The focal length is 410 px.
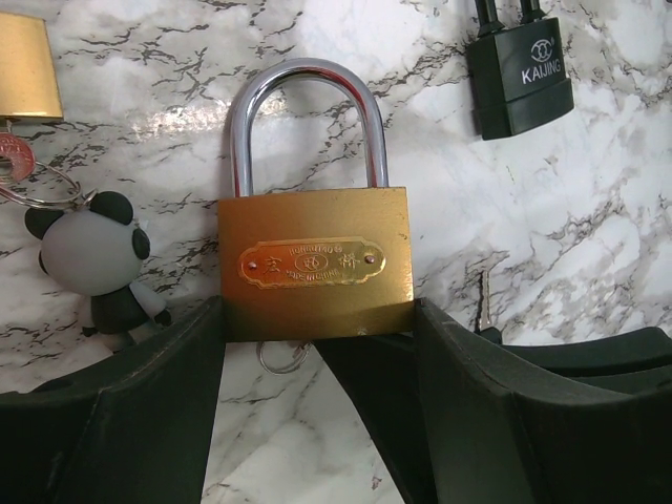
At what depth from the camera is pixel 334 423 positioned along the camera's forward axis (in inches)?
8.00

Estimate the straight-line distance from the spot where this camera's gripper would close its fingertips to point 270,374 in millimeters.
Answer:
50

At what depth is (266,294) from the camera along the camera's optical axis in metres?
0.135

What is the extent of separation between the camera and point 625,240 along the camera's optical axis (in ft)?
1.091

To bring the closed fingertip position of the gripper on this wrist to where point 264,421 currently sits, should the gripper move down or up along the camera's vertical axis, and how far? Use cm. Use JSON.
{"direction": "down", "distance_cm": 5.4}

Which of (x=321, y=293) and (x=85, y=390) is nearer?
(x=85, y=390)

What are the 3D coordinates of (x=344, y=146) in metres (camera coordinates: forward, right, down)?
(0.179, 0.003, -0.048)

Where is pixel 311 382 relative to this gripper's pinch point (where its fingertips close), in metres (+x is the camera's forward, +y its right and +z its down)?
(0.042, -0.006, 0.040)

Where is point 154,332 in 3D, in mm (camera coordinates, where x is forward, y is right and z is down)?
(135, -61, 25)

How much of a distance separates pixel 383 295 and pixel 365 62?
105mm

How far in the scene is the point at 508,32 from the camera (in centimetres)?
18.8

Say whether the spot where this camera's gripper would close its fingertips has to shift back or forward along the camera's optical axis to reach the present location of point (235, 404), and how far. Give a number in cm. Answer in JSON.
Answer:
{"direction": "forward", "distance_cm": 2.4}

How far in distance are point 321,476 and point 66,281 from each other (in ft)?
0.498

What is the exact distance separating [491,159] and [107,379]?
0.215 m

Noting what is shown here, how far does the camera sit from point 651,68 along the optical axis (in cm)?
30.7

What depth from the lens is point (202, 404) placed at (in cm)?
11.3

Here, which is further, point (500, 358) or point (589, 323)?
point (589, 323)

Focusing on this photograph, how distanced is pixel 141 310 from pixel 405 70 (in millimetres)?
151

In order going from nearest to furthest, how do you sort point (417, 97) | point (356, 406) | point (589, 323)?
point (356, 406) → point (417, 97) → point (589, 323)

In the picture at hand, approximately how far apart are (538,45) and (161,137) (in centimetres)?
17.7

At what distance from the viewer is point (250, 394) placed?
17.6 centimetres

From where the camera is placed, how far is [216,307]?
0.133 m

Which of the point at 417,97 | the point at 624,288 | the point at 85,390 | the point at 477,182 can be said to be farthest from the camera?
the point at 624,288

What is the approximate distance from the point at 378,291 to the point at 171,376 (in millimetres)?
70

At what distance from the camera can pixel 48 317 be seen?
0.132 m

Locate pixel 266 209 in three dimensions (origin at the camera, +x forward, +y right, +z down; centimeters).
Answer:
(13.5, -2.4, -1.6)

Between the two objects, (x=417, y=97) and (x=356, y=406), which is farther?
(x=417, y=97)
